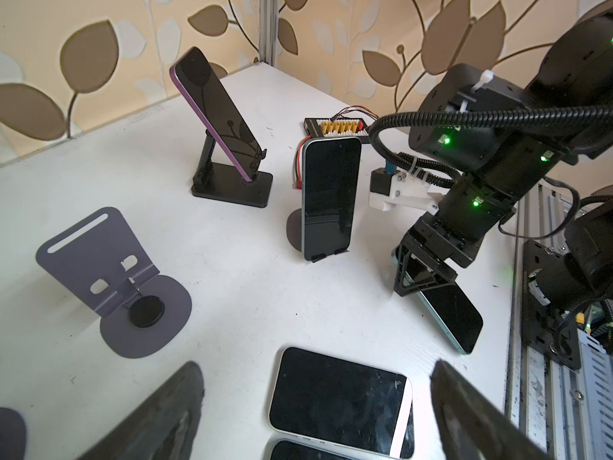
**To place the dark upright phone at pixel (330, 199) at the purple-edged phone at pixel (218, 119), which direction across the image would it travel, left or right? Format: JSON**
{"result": "left"}

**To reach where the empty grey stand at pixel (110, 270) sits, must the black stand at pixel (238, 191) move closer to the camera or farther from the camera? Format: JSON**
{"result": "closer"}

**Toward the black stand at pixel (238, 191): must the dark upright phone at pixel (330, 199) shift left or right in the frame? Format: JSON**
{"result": "left"}

